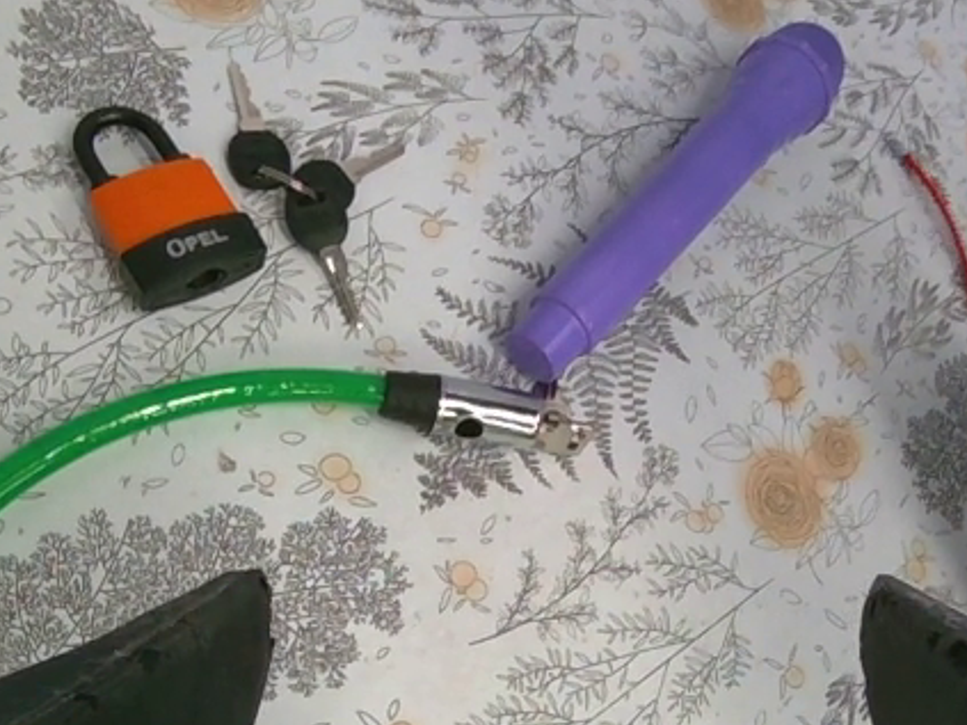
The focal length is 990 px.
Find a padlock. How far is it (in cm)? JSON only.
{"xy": [172, 227], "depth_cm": 32.3}
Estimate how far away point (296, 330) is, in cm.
35.7
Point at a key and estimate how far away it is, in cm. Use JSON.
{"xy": [261, 154], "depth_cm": 36.4}
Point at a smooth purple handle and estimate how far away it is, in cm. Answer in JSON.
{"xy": [785, 83], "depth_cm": 44.4}
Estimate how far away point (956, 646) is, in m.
0.113
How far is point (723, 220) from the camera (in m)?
0.461
